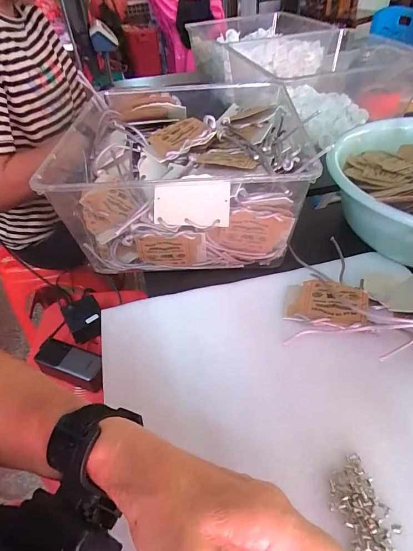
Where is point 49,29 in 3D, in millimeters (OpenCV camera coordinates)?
(-364, -569, 791)

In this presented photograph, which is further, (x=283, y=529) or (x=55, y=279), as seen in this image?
(x=55, y=279)

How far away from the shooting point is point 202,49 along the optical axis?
0.950 m

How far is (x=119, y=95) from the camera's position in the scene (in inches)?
22.33

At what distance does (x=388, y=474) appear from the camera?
26.5 centimetres

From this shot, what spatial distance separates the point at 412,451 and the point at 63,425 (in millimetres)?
267

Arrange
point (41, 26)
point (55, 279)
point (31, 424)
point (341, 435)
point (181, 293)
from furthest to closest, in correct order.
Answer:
point (55, 279), point (41, 26), point (181, 293), point (341, 435), point (31, 424)

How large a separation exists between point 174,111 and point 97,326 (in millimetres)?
435

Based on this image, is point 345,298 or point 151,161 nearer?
point 345,298

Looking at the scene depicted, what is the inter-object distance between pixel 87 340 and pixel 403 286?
0.594 meters

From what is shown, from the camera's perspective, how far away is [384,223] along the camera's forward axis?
0.405 m

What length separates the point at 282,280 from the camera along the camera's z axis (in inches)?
16.39

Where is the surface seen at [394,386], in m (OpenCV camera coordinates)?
(0.169, 0.099, 0.307)

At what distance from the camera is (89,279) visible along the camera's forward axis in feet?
3.124

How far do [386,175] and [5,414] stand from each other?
1.669 feet

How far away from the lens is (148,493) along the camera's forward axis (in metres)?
0.171

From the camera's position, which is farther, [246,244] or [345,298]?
[246,244]

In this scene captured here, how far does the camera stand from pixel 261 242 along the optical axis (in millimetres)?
421

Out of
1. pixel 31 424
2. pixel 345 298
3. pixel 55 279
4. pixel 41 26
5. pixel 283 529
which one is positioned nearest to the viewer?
pixel 283 529

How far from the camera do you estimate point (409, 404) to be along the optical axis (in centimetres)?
29.8

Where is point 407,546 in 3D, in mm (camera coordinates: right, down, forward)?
(138, 187, 235)

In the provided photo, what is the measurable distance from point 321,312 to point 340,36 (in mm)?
780

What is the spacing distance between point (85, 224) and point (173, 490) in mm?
355
